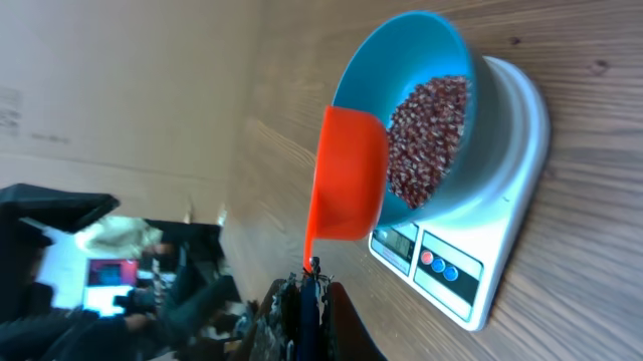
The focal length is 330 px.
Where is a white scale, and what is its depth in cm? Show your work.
Location: (458, 244)
Edge pixels: (419, 293), (543, 99)
Apparent size = sqrt((543 - 419)^2 + (293 - 99)^2) = 230 px
Physical size: about 19.5 cm
Distance = focal length * physical size / apparent size = 330 * 19.5 / 230 = 28.0 cm
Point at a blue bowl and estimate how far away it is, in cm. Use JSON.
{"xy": [416, 50], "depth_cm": 28.2}
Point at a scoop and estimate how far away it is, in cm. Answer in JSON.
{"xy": [349, 185], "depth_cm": 13.0}
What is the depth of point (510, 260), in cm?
25.5
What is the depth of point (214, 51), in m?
0.907
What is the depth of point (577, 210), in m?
0.221
